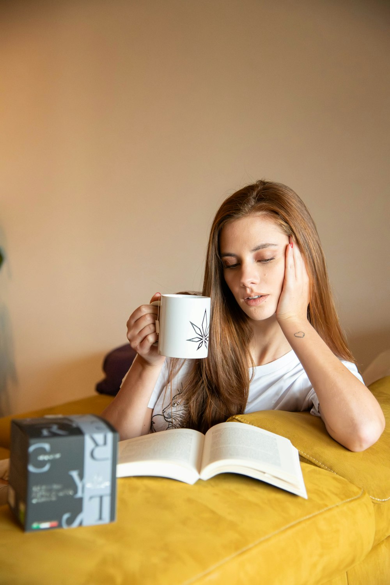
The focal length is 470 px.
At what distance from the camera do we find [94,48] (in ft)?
9.04

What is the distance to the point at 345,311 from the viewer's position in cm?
203

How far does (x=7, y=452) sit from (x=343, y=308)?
149 centimetres

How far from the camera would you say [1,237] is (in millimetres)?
3244

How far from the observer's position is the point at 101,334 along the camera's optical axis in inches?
112

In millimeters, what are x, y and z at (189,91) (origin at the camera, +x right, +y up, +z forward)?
(-29, 1027, 2393)

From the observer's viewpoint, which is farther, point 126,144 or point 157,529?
point 126,144

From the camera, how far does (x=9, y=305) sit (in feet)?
10.7

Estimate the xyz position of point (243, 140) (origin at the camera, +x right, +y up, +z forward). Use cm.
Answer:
(23, 72, 221)

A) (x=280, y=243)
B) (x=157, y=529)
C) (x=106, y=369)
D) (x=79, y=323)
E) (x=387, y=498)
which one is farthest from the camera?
(x=79, y=323)

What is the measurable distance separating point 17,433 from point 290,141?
1840 millimetres

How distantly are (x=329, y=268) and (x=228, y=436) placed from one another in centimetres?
136

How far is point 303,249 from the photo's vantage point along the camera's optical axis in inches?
47.9

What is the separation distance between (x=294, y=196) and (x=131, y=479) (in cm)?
85

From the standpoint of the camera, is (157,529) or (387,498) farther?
(387,498)

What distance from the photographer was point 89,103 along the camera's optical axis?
281 centimetres

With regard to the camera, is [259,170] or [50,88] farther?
[50,88]

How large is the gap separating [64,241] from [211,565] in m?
2.62

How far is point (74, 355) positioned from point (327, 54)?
7.21 ft

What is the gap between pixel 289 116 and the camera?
207 cm

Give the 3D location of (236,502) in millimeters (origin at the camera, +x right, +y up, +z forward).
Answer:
(62, -314, 698)

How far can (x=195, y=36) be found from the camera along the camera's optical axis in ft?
7.69

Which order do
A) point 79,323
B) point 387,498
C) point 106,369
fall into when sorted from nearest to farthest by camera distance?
point 387,498 < point 106,369 < point 79,323
